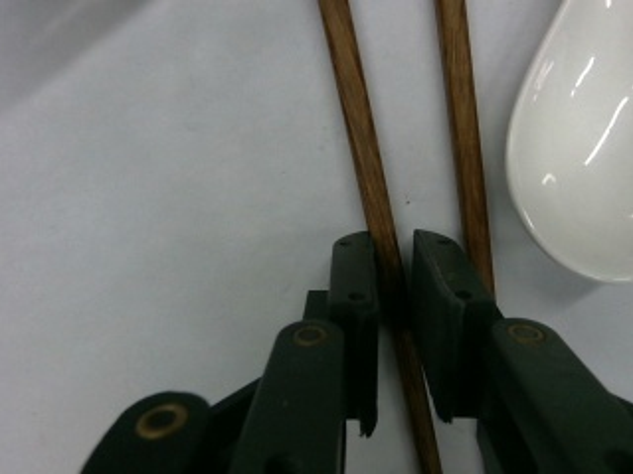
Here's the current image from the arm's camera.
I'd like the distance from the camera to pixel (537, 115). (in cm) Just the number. 8.8
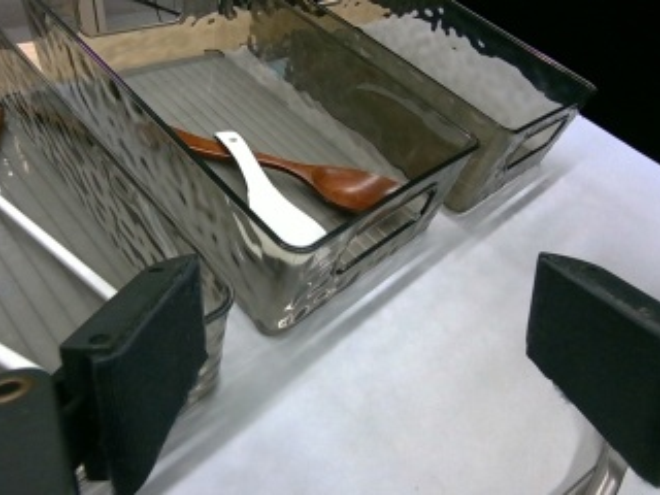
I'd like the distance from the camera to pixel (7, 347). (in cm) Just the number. 20.2
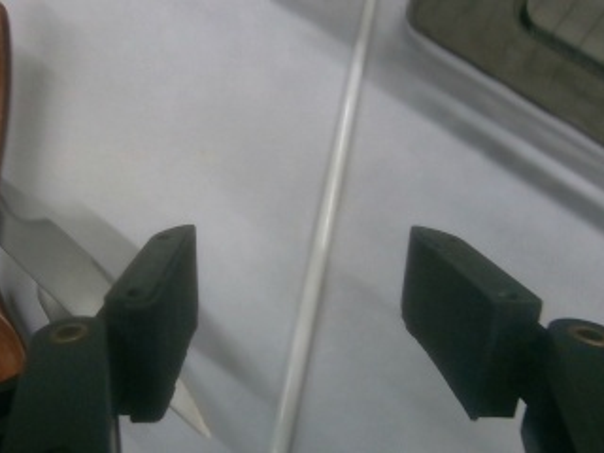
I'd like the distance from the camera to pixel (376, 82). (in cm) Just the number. 16.4
